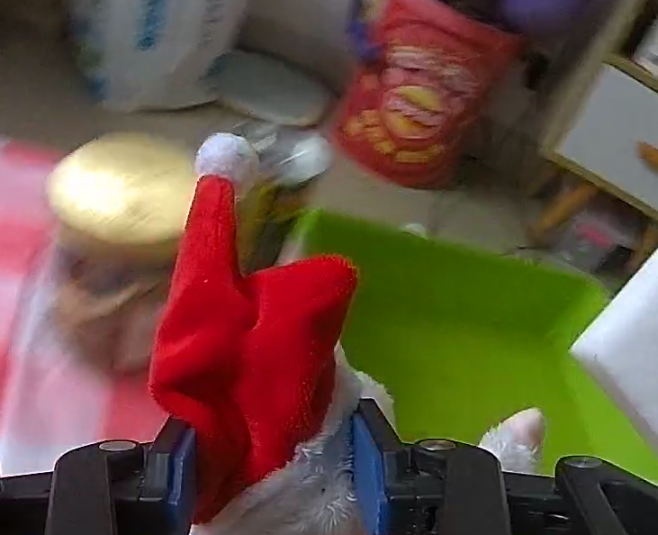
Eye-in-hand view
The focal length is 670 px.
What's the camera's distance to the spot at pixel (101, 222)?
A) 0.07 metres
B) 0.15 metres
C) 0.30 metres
C
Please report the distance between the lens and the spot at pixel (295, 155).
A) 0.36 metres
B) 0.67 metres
A
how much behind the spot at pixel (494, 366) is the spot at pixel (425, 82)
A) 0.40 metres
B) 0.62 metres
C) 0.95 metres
B
